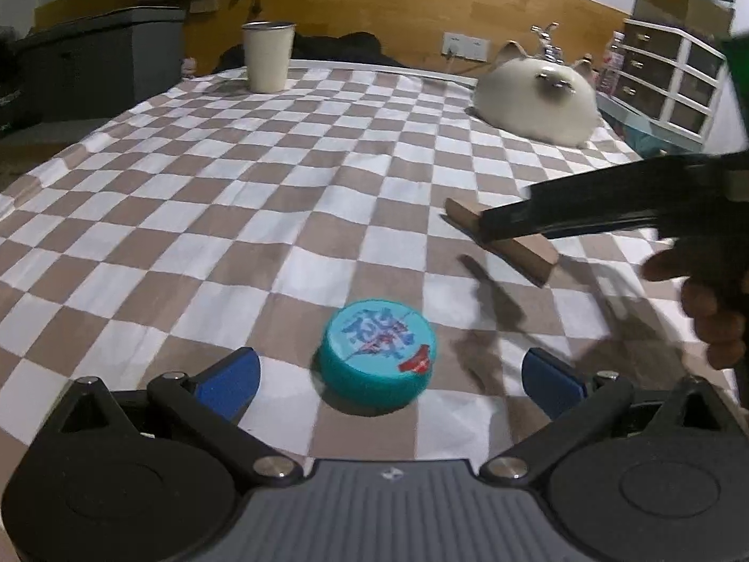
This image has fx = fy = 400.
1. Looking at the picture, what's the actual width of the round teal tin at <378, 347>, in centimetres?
About 4.5 cm across.
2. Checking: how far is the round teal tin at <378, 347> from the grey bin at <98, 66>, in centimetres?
About 146.4 cm, straight-line.
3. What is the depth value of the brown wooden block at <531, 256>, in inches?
It's about 9.0 in away.
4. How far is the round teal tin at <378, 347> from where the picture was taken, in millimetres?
154 mm, roughly.
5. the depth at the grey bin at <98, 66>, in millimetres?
The camera is 963 mm from the grey bin at <98, 66>.
